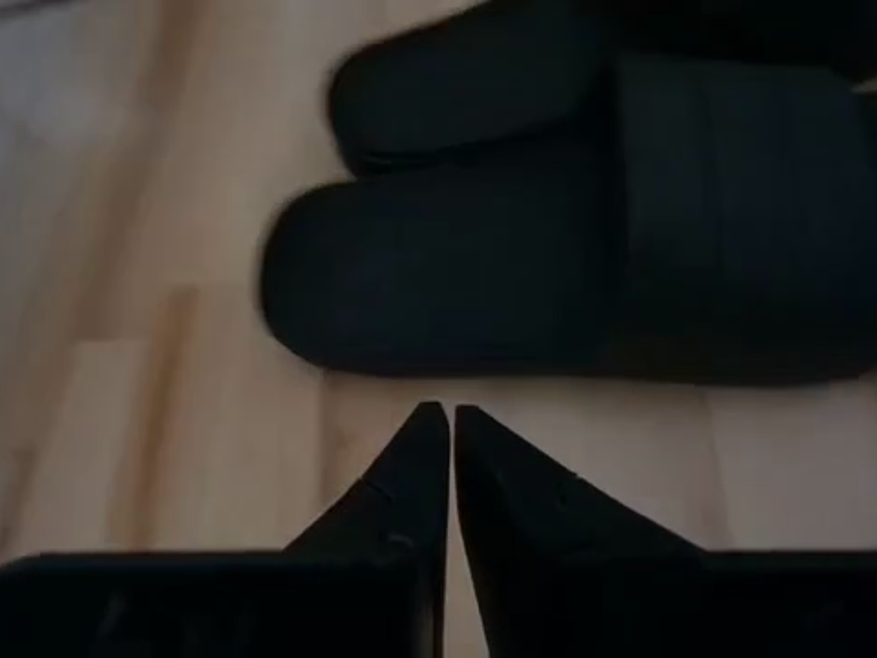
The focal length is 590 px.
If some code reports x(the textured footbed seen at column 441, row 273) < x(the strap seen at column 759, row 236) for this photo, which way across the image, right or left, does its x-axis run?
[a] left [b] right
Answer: [b] right
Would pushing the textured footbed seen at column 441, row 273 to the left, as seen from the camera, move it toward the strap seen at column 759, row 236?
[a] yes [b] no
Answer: [b] no
